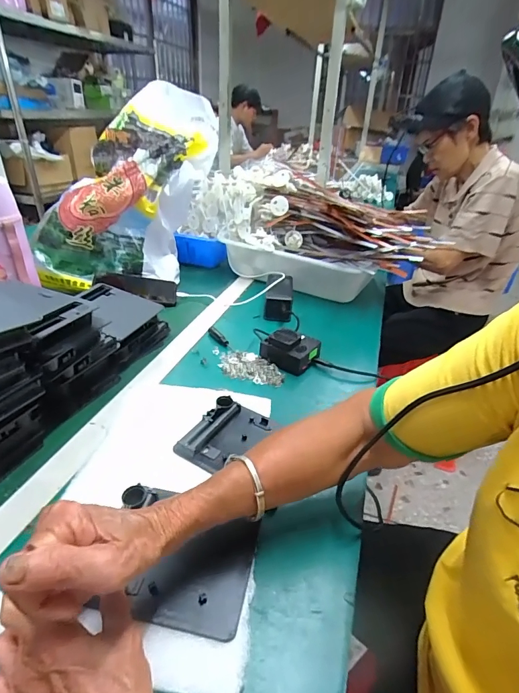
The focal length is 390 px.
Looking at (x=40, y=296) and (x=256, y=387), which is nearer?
(x=40, y=296)

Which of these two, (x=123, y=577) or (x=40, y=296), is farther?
(x=40, y=296)

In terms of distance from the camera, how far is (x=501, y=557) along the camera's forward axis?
0.814ft

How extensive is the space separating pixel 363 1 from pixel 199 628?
210.8 centimetres

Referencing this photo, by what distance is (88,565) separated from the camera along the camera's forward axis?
22.6cm

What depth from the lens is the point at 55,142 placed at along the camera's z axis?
2.261 metres

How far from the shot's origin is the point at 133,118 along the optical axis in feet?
2.642

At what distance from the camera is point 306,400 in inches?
21.92

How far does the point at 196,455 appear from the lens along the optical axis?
0.434 meters

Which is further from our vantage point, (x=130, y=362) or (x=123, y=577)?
(x=130, y=362)

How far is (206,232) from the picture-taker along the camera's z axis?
1040 millimetres

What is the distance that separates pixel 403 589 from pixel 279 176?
31.99 inches

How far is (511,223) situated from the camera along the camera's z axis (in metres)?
1.067

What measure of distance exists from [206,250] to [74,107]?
5.421 ft

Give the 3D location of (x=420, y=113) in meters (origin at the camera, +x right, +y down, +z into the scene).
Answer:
(0.459, -0.666, 1.118)

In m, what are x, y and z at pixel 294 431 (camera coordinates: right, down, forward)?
(0.031, 0.077, 0.356)

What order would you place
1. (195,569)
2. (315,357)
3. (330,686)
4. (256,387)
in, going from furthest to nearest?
1. (315,357)
2. (256,387)
3. (195,569)
4. (330,686)

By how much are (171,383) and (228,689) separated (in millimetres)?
353

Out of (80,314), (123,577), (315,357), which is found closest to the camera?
(123,577)

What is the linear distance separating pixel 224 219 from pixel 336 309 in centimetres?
45.3

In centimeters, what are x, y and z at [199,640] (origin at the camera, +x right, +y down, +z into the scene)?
(-4.4, 21.8, 29.0)

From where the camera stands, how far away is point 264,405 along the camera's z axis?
1.744 ft

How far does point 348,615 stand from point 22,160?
7.636 feet
